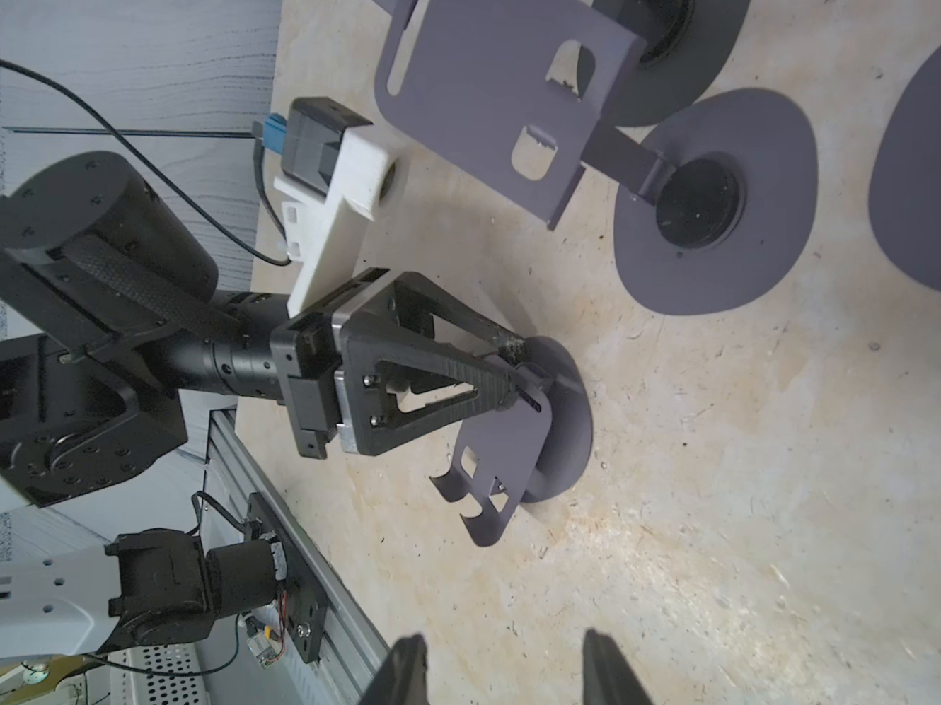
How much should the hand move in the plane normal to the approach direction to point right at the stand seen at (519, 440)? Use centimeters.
Right by 0.6 centimeters, down by 4.8 centimeters
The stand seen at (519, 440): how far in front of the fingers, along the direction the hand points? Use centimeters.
14.2 centimeters
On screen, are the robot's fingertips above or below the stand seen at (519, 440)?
Below
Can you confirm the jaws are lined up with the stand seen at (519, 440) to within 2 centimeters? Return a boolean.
False
